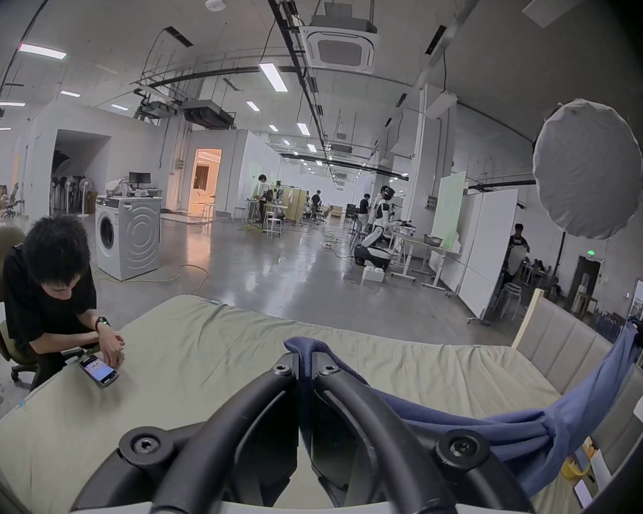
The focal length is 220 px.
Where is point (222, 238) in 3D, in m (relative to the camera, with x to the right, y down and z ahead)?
(-2.051, -0.383, 4.319)

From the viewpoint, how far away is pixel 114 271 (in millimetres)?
1581

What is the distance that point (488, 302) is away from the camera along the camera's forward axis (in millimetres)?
2319

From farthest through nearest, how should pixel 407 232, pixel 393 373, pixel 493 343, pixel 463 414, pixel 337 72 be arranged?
pixel 337 72, pixel 407 232, pixel 493 343, pixel 393 373, pixel 463 414

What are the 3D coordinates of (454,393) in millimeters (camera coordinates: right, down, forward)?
(511, 507, 644)

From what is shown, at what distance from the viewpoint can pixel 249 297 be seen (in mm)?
2162

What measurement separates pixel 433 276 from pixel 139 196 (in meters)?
5.036

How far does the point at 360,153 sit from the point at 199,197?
5664 millimetres

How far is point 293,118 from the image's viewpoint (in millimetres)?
6462

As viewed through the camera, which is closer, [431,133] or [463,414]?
[463,414]

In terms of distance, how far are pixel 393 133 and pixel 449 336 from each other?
6.636 meters

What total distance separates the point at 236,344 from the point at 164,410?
374mm

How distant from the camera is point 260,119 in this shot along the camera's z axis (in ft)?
21.240

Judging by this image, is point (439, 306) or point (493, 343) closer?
point (493, 343)

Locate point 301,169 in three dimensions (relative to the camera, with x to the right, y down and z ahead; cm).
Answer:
(-62.4, -294.3, 707.0)

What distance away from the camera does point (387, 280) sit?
362.0 cm

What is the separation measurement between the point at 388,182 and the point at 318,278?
196.65 inches

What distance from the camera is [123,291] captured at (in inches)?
59.16

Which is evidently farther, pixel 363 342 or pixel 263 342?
pixel 363 342

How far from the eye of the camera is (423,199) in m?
5.385

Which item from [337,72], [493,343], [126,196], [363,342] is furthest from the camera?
[337,72]

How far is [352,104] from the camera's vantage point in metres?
6.009

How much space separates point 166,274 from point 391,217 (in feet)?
12.770
